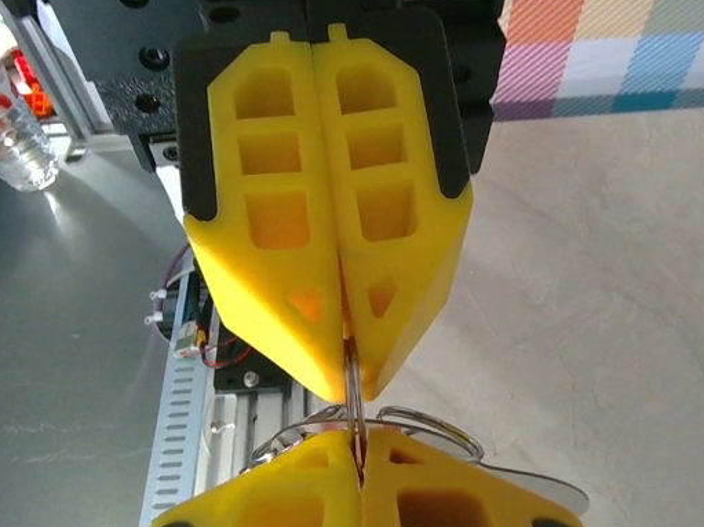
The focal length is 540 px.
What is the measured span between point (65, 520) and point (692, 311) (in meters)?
0.585

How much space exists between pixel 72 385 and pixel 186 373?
106 mm

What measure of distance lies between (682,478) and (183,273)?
49.1 centimetres

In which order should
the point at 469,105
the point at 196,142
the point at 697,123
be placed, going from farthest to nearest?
the point at 697,123 → the point at 469,105 → the point at 196,142

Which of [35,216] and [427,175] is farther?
[35,216]

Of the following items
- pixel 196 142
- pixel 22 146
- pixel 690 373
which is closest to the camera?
pixel 196 142

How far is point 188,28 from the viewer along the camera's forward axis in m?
0.116

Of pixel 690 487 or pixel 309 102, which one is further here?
pixel 690 487

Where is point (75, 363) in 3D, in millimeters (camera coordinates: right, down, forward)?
(-264, 96, 513)

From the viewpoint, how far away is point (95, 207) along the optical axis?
2.109 ft

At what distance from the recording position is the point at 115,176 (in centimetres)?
67.5

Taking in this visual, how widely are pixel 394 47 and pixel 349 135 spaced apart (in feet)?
0.068

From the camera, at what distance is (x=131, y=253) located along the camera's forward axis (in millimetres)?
596

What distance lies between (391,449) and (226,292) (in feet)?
0.127

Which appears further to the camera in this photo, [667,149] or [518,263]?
[667,149]

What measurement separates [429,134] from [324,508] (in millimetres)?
63

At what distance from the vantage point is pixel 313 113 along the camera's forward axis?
95 mm

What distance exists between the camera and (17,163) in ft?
2.063

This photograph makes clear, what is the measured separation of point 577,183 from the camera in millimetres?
633

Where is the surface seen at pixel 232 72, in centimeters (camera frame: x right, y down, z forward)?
(-2.1, -3.4, 9.6)

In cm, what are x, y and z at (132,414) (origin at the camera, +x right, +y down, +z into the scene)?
(-19.4, 13.4, 47.9)

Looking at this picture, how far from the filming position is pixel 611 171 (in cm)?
64.2

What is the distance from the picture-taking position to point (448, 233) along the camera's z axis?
0.091m
